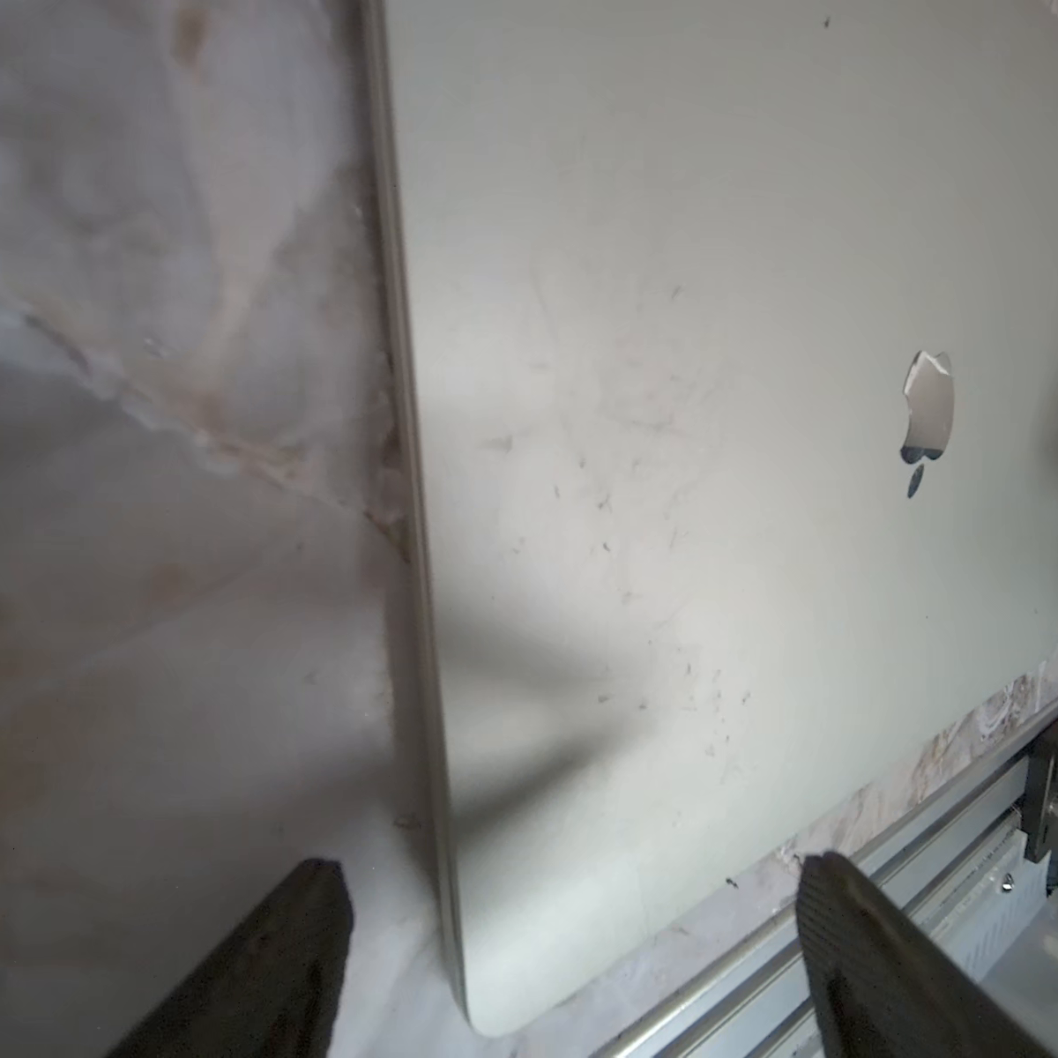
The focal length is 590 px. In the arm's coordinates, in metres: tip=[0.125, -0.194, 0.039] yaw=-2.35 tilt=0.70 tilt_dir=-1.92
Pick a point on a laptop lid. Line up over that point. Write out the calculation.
Laptop lid: at (702, 412)
Going straight down, the gripper lands at: (509, 820)
Error right in the picture ≈ 0.043 m
Error up in the picture ≈ 0.070 m
Picture right, in the arm's axes = (cos(yaw), sin(yaw)) = (cos(-2.35), sin(-2.35)) = (-0.703, -0.711)
Picture up, in the arm's axes = (-sin(yaw), cos(yaw)) = (0.711, -0.703)
Move = error right × picture right + error up × picture up = 0.043 × (-0.703, -0.711) + 0.070 × (0.711, -0.703) = (0.020, -0.080) m
Target = tip + move = (0.125, -0.194) + (0.020, -0.080) = (0.145, -0.274) m
Distance to move = √(0.020² + (-0.080)²) = 0.082 m
Already lined up (within 0.02 m)? 0.082 ≥ 0.02, so no
